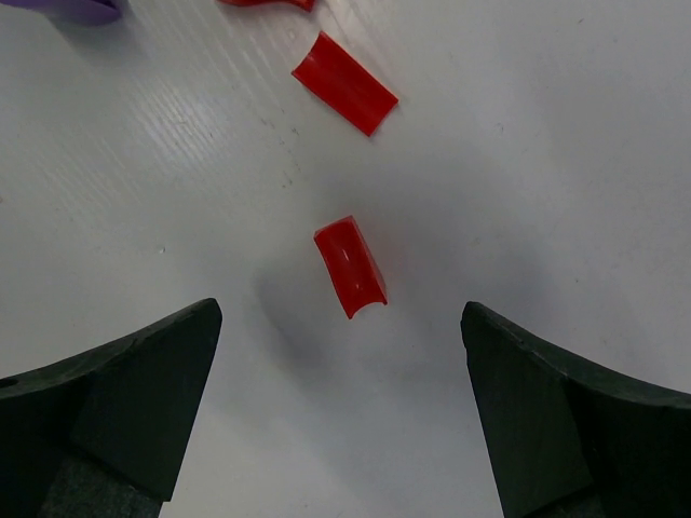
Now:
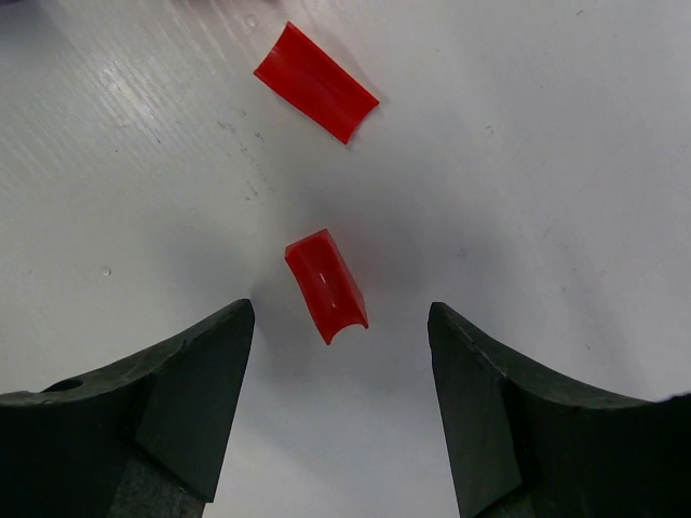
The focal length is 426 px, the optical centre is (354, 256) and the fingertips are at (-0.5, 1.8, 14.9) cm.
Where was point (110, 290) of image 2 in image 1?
[163, 266]
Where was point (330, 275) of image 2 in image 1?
[354, 257]
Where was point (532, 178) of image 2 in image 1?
[541, 172]
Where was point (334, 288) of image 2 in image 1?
[357, 269]
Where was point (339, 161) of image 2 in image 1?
[364, 153]
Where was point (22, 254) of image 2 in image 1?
[94, 231]
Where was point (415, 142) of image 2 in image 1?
[431, 136]
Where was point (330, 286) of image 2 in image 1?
[354, 267]
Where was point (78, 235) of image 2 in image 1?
[140, 216]
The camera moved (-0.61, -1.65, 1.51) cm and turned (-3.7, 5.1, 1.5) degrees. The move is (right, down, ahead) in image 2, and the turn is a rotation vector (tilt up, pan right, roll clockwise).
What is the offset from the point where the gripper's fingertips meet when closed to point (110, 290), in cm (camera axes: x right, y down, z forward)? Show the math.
Match in image 1: (163, 266)
Lens distortion: small
With the camera's turn undone = (163, 266) rotated by (3.7, -5.1, -1.5) degrees = (115, 244)
Shift in y = 244 - 290 = -46 px
Pixels from centre = 244 - 256 = -12 px
Depth = (focal length * move down - pixels from centre * move ahead) / shift = (426 * (-1.65) - (-12) * 1.51) / (-46) = (-702.9 - (-18.12)) / (-46) = -684.78 / (-46) = 14.9 cm
Right of the camera = (x - centre x) * depth / focal length = (110 - 354) * 14.9 / 426 = -8.5 cm
Down from the camera = (y - centre y) * depth / focal length = (290 - 256) * 14.9 / 426 = 1.2 cm
From the fingertips = (right, down, depth) - fingertips = (-8.5, 1.2, 14.9) - (-0.5, 1.8, 14.9) = (-8.0, -0.6, 0.0) cm
Between the fingers? no
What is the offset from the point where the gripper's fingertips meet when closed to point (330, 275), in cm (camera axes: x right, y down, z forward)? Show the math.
Match in image 1: (354, 257)
Lens distortion: small
With the camera's turn undone = (354, 257) rotated by (3.7, -5.1, -1.5) degrees = (316, 230)
Shift in y = 230 - 275 = -45 px
Pixels from centre = 230 - 256 = -26 px
Depth = (focal length * move down - pixels from centre * move ahead) / shift = (426 * (-1.65) - (-26) * 1.51) / (-45) = (-702.9 - (-39.26)) / (-45) = -663.64 / (-45) = 14.7 cm
Right of the camera = (x - centre x) * depth / focal length = (330 - 354) * 14.7 / 426 = -0.8 cm
Down from the camera = (y - centre y) * depth / focal length = (275 - 256) * 14.7 / 426 = 0.7 cm
From the fingertips = (right, down, depth) - fingertips = (-0.8, 0.7, 14.7) - (-0.5, 1.8, 14.9) = (-0.3, -1.1, -0.2) cm
Between the fingers? maybe
